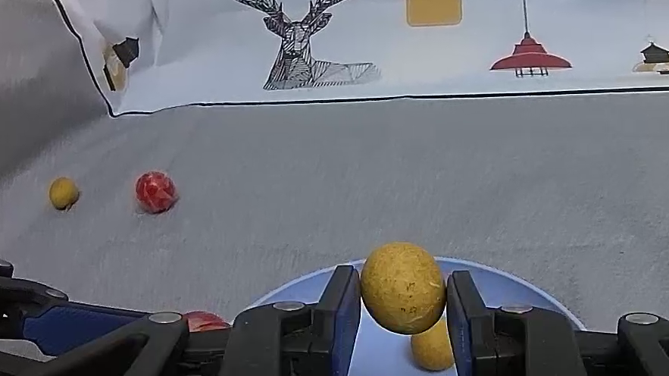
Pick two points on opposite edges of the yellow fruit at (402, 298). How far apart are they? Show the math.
Physical size ~ 2.4 cm
Edge pixels: (402, 242), (402, 333)
Apparent size = 333 - 242 = 91 px
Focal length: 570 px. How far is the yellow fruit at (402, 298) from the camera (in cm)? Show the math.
Depth = focal length * physical size / apparent size = 570 * 2.4 / 91 = 15.0 cm
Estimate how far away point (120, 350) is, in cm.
8.0
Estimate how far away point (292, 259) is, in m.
0.358
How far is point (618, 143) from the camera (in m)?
0.427
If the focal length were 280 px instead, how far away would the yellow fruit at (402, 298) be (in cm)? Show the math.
Depth = focal length * physical size / apparent size = 280 * 2.4 / 91 = 7.4 cm
